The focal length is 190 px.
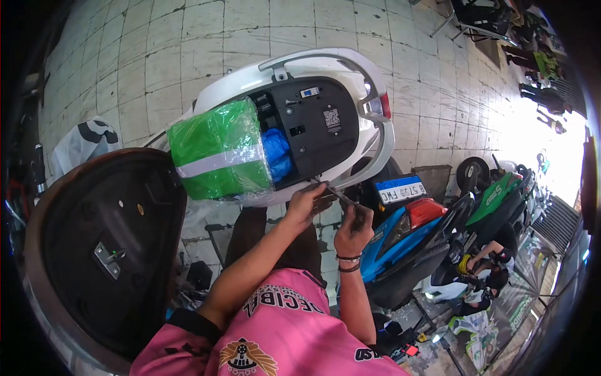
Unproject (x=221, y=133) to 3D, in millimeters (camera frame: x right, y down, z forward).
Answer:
(-197, -128, 430)

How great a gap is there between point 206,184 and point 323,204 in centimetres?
32.3

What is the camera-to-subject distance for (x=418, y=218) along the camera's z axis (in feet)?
2.049

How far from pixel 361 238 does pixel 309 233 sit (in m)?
0.364

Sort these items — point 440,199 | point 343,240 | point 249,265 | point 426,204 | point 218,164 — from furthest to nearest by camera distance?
point 440,199 > point 426,204 > point 218,164 > point 343,240 > point 249,265

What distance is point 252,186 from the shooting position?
1.637 ft

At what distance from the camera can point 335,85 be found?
0.443 m

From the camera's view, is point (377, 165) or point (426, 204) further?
point (426, 204)

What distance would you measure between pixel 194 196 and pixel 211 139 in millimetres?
201

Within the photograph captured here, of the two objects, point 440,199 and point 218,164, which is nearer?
point 218,164

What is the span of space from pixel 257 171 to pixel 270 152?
0.061m

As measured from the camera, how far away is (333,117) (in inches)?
18.36

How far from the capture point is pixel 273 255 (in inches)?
15.44

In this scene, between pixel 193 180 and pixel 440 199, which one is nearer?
pixel 193 180

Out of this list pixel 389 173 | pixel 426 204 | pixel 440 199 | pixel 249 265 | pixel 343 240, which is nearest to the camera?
pixel 249 265

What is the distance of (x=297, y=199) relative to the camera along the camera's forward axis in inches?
17.99

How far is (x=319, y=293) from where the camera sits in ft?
1.503

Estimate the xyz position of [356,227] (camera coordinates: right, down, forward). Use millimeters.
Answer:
(126, 95, 423)

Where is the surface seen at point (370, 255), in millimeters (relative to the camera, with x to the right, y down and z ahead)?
(321, 326, 823)

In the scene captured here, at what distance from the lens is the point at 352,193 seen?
3.635 ft

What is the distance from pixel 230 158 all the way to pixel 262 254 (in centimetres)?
24.8

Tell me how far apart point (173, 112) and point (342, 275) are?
132.8cm

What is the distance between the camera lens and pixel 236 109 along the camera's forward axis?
0.410 metres
